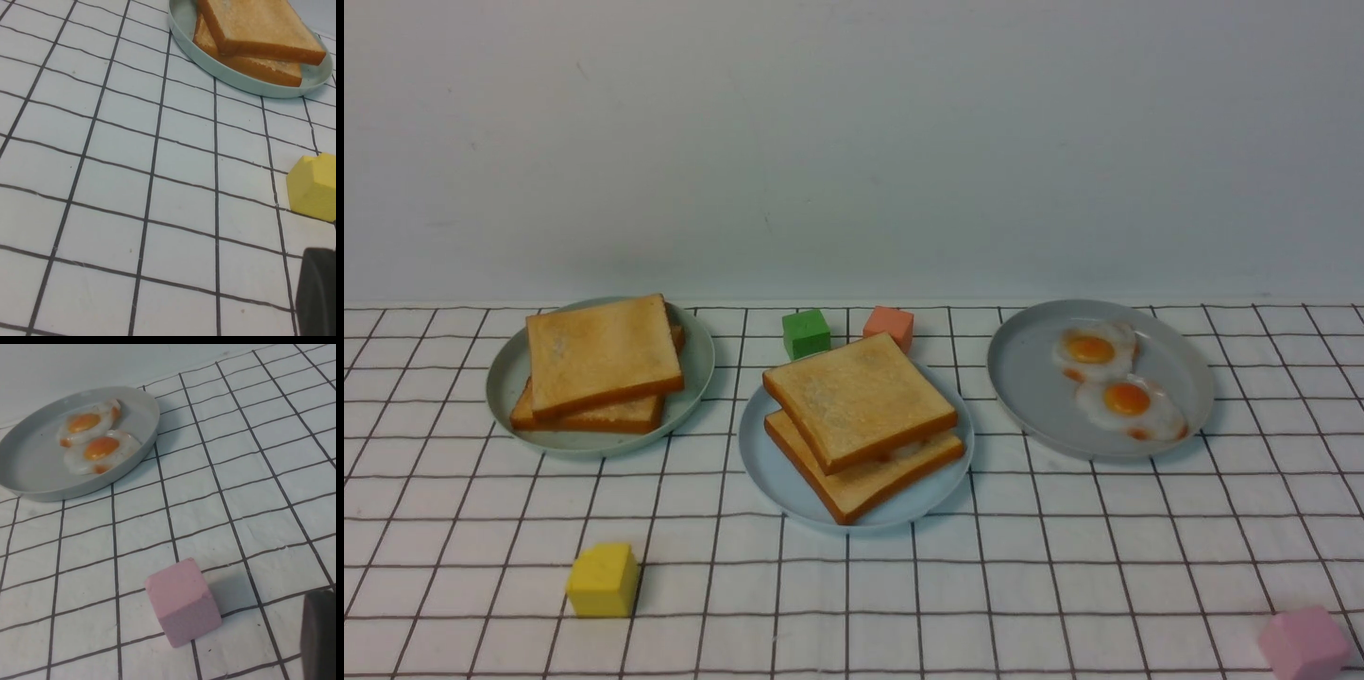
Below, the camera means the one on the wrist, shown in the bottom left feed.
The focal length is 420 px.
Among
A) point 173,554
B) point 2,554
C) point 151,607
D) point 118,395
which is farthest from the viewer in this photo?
point 118,395

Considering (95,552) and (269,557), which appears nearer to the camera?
(269,557)

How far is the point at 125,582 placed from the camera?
314mm

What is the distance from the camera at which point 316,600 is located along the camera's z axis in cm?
10.0

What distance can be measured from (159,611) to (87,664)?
0.069 meters

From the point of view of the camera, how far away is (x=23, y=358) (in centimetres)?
52.1

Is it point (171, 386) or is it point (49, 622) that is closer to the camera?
point (49, 622)

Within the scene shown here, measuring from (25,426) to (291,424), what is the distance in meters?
0.305

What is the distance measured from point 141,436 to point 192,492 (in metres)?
0.112

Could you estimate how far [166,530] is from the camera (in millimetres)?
341

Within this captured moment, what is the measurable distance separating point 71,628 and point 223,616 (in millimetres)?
107

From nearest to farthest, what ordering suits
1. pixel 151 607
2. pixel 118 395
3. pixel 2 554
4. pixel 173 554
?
pixel 151 607, pixel 173 554, pixel 2 554, pixel 118 395

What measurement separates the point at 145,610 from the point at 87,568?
70 millimetres

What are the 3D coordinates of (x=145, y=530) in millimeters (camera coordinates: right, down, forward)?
(-18, 15, 348)

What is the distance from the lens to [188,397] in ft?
1.597

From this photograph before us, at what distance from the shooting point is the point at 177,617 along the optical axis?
0.244 m

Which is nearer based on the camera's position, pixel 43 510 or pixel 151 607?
pixel 151 607

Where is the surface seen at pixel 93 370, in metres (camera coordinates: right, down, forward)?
(-0.092, -0.176, 0.537)

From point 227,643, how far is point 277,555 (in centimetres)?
7.4

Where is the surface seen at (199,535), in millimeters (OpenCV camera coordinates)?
(24, 18, 327)

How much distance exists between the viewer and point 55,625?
305 mm

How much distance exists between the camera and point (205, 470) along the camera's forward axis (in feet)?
1.258

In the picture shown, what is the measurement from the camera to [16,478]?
1.485 ft
